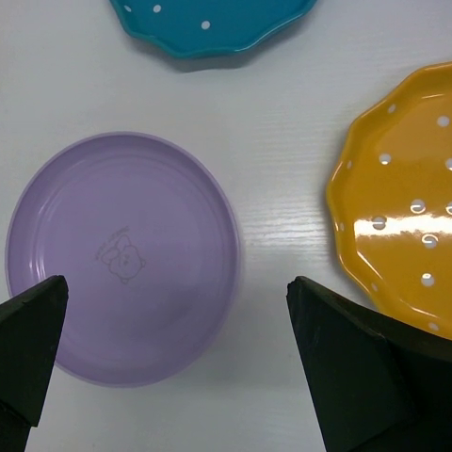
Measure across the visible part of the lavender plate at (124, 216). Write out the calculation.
Real size ≈ 19.8 cm
Opposite edges: (58, 154), (194, 360)
Apparent size = √((194 − 58)² + (360 − 154)²) = 247 px
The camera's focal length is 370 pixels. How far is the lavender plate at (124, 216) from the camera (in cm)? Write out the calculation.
Distance = focal length × real size ÷ apparent size = 370 × 19.8 ÷ 247 = 29.7 cm
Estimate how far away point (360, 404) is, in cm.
9.1
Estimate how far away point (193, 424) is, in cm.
28.8
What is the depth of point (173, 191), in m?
0.300
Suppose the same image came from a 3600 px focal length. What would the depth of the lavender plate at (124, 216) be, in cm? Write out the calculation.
Distance = focal length × real size ÷ apparent size = 3600 × 19.8 ÷ 247 = 288.6 cm
